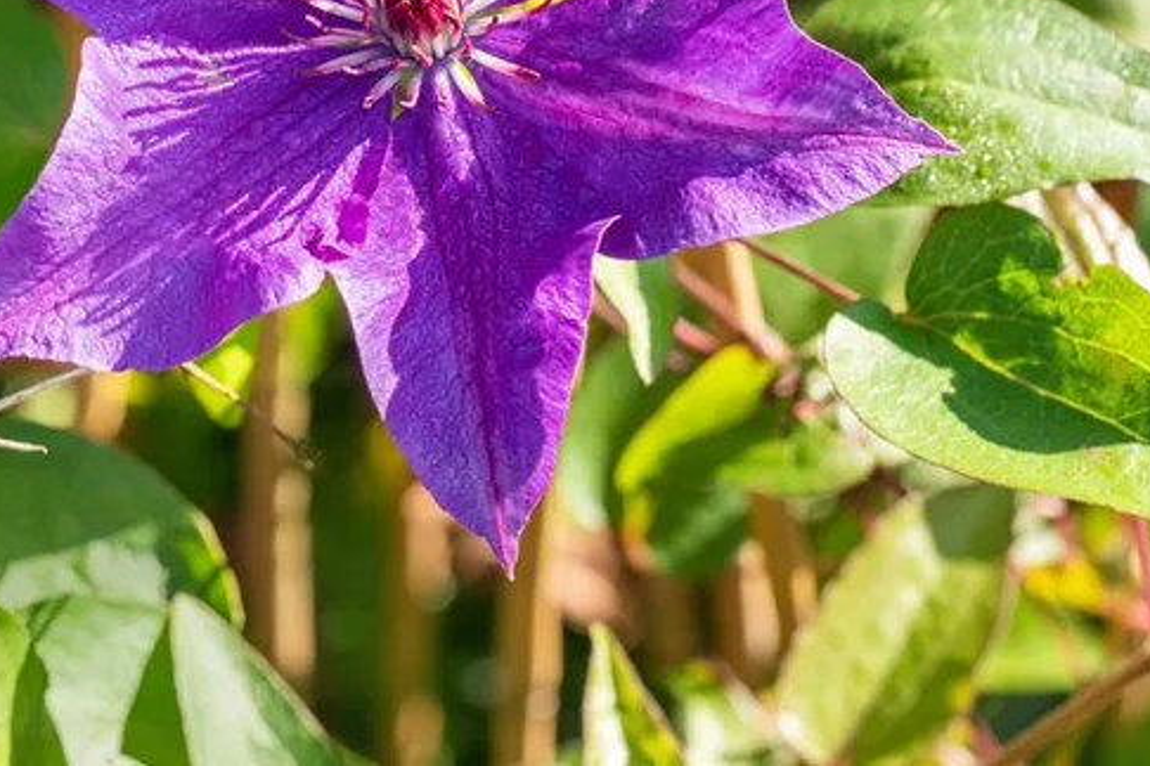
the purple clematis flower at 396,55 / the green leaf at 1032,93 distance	3.5 inches
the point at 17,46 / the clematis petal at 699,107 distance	6.3 inches
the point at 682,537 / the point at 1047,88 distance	6.3 inches
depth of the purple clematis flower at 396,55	19.0 inches
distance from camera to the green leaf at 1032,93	19.2 inches
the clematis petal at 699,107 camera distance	17.8 inches
